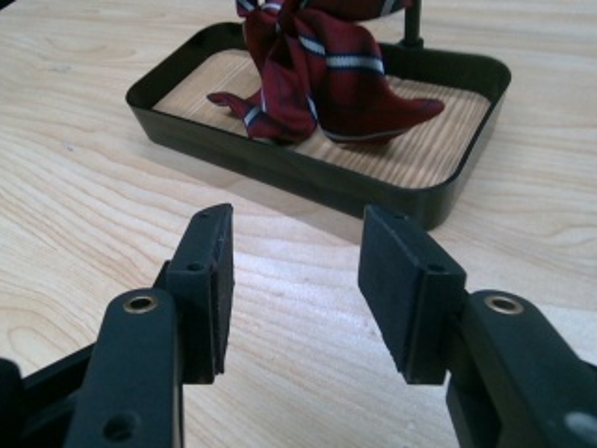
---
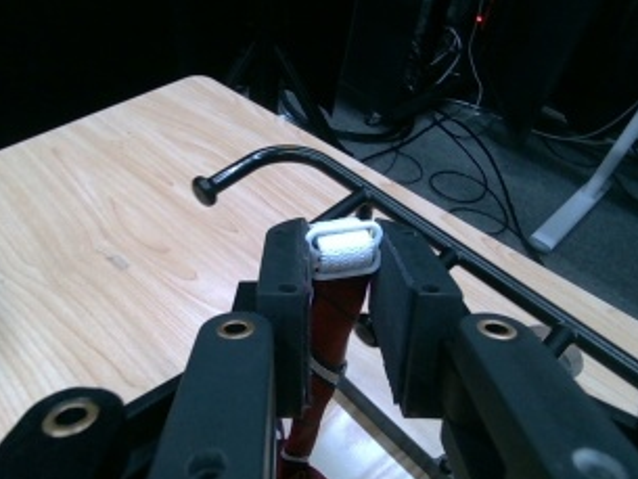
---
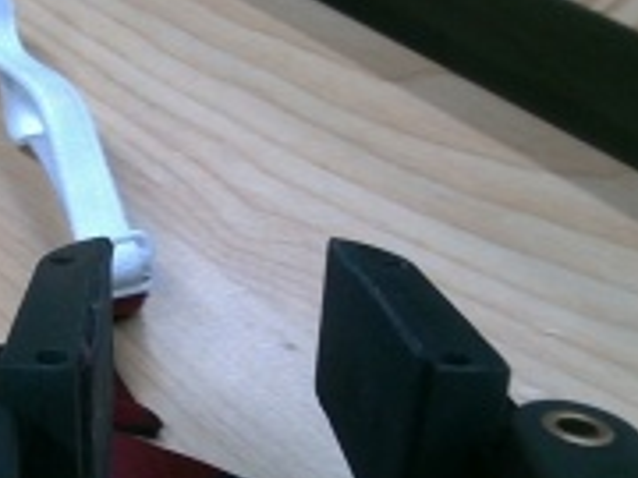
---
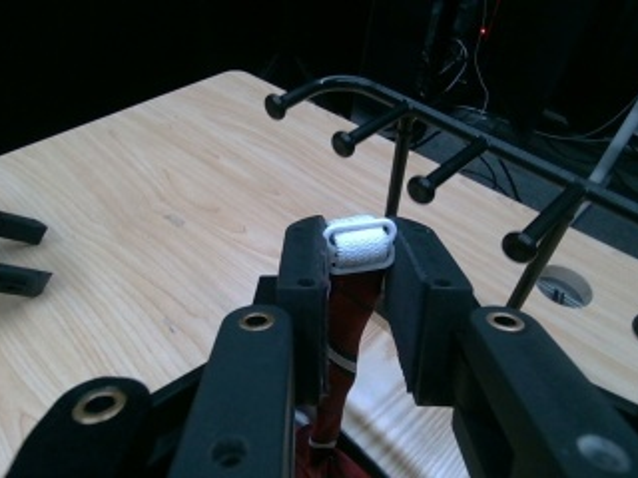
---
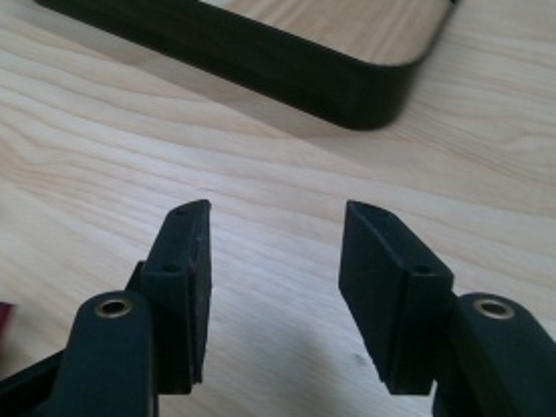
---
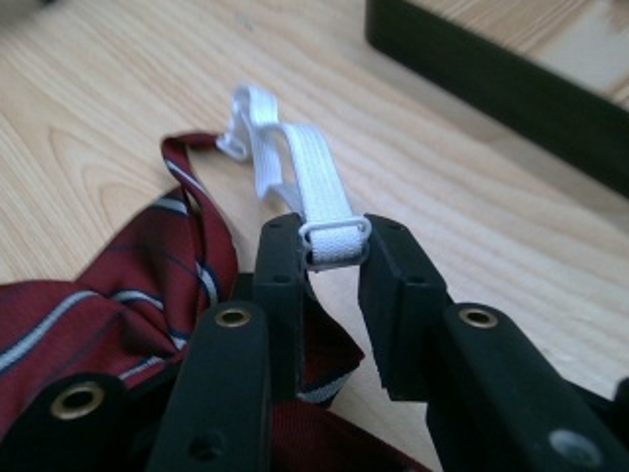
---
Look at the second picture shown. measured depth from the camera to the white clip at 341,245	10.1 centimetres
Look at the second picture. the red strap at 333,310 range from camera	12.3 centimetres
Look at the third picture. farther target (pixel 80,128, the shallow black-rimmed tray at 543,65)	The shallow black-rimmed tray at 543,65
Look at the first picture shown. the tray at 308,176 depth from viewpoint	18.9 centimetres
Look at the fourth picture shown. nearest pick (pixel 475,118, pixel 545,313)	Pixel 545,313
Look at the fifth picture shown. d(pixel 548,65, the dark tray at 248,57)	13.2 centimetres
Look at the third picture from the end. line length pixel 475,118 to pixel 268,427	198.8 centimetres
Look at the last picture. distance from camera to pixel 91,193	16.9 centimetres
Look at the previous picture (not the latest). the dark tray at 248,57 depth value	16.9 centimetres
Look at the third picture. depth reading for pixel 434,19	20.2 centimetres
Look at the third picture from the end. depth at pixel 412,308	8.3 centimetres
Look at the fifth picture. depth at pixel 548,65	20.0 centimetres
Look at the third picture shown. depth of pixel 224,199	17.7 centimetres
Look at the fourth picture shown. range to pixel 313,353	7.8 centimetres
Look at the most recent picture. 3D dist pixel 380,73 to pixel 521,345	15.9 centimetres
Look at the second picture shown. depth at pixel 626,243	141.7 centimetres
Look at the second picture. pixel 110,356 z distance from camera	33.2 centimetres
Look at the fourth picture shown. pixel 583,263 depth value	40.8 centimetres
